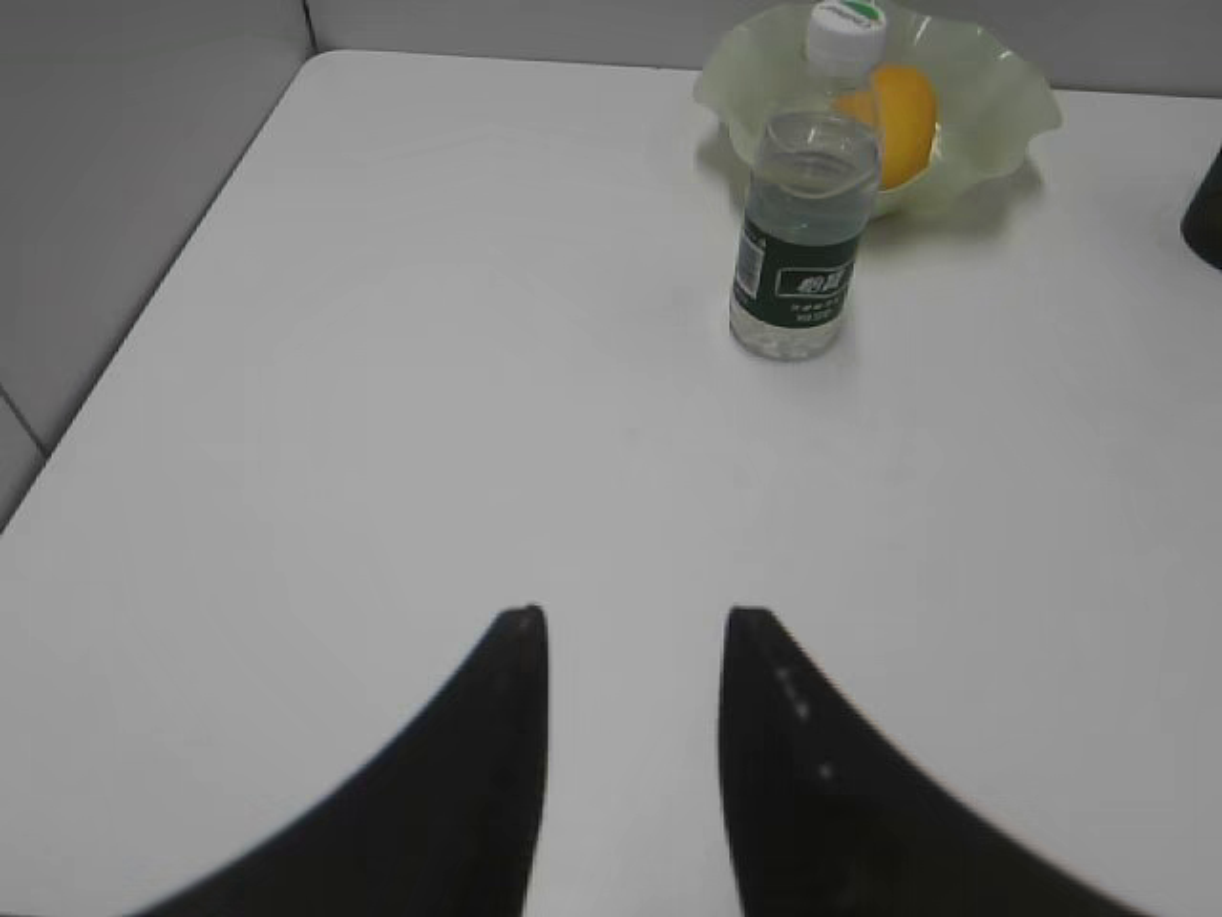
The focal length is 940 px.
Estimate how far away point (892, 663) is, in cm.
37.7
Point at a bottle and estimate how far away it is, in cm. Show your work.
Position in the image: (816, 170)
Edges: (755, 164), (876, 194)
Size in pixels = √((876 − 755)² + (194 − 164)²) = 125 px
Real size ≈ 5.7 cm
Depth = focal length × real size / size in pixels = 940 × 5.7 / 125 = 42.9 cm
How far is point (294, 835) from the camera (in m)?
0.071
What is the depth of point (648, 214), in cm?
57.7
